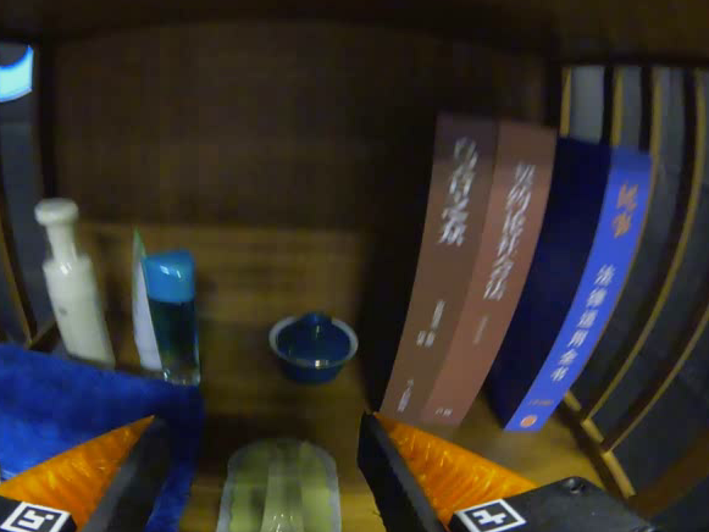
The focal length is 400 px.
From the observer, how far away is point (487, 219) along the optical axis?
0.23m

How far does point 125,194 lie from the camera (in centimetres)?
35.7

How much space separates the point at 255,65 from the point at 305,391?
0.35 meters

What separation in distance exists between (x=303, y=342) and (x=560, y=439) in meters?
0.27

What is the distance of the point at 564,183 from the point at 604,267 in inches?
2.99

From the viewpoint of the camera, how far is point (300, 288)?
0.43 metres

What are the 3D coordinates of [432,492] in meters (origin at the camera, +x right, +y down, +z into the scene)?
(0.025, 0.068, 0.090)

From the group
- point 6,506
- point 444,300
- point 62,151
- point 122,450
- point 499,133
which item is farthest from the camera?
point 62,151

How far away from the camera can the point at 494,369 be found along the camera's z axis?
0.36 m

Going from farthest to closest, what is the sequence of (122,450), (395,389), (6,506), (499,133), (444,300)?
(395,389) > (444,300) > (499,133) > (122,450) > (6,506)

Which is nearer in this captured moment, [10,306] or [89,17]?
[89,17]

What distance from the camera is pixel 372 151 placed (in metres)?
0.37

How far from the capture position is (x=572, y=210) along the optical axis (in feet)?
0.83

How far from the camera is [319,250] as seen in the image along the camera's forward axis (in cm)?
41.0

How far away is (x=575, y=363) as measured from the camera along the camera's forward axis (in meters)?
0.27

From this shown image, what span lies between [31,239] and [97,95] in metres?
0.20

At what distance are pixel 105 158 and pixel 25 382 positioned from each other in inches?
10.58

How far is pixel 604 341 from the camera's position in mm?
312

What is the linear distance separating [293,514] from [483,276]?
0.20m

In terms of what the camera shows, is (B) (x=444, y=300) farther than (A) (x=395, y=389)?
No

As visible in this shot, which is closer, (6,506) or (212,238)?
(6,506)

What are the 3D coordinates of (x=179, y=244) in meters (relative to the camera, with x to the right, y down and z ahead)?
(-0.182, -0.026, 0.391)

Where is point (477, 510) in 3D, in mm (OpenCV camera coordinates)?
(32, 62, 71)
